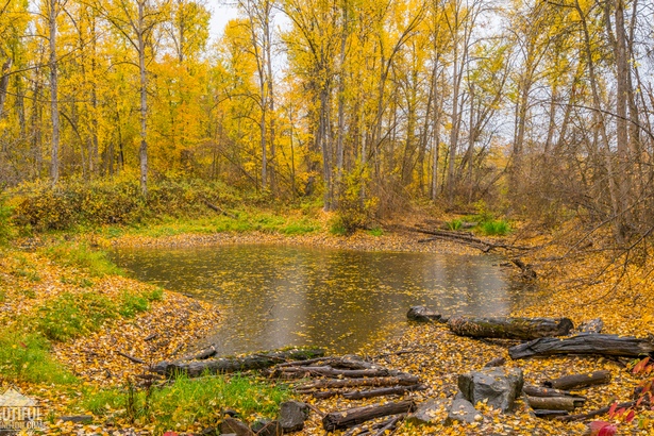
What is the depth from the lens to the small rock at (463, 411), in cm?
432.0
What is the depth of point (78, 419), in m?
4.246
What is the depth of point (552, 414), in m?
4.652
